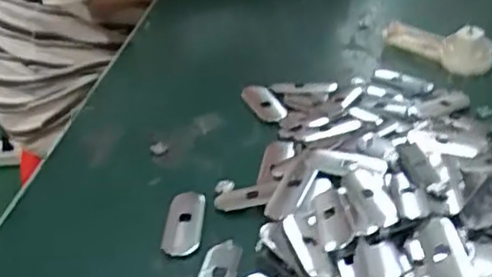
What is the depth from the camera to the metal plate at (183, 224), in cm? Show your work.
Edges: (191, 191), (177, 257)
True size parallel to the image plane ~ 3.8 cm
Size in pixels = sqrt((191 - 177)**2 + (257 - 191)**2) = 67 px
Focal length ~ 660 px
Distance from the camera = focal length * true size / size in pixels = 660 * 3.8 / 67 = 37.4 cm
